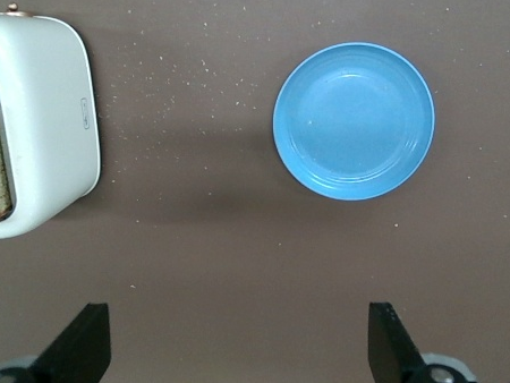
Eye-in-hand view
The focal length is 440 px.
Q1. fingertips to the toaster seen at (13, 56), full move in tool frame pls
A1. Left: 226 millimetres; up: 124 millimetres; forward: 250 millimetres

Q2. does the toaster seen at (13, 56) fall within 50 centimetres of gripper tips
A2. Yes

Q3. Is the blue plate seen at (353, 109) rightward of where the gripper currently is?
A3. Yes

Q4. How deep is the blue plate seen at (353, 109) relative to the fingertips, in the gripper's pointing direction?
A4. 398 millimetres

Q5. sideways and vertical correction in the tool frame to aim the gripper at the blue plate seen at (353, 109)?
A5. Right: 117 millimetres; up: 73 millimetres

